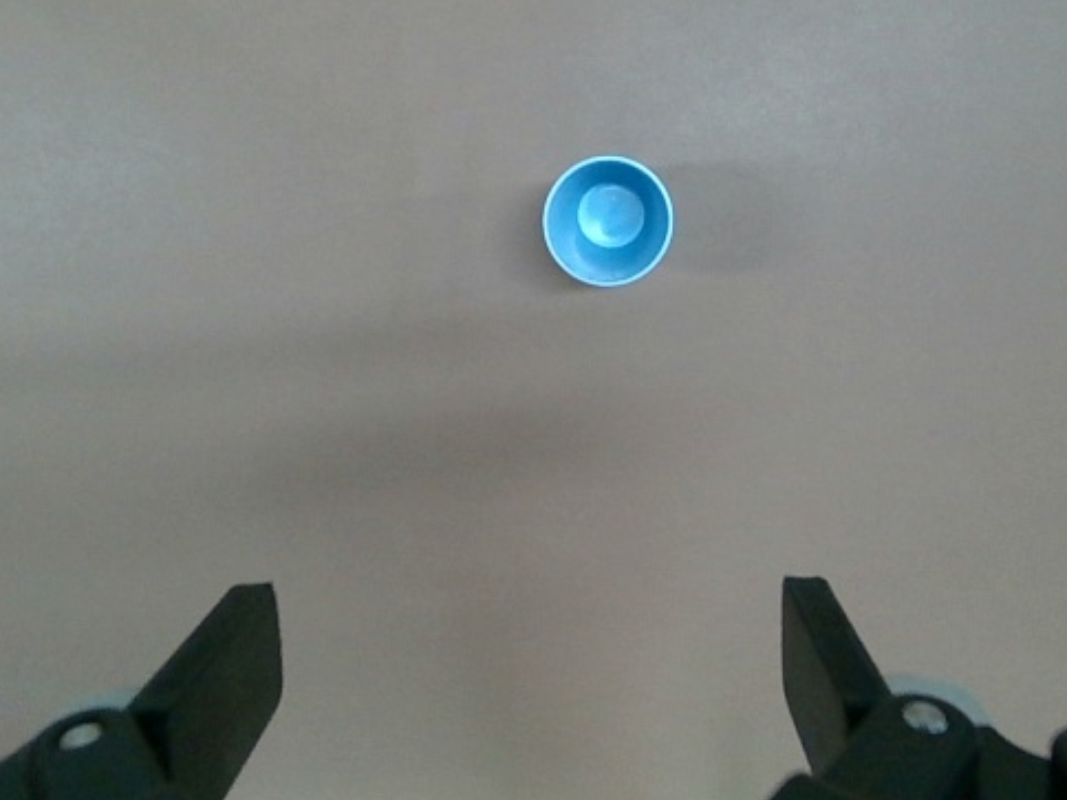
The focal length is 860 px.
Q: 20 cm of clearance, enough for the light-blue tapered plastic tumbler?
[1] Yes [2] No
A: 1
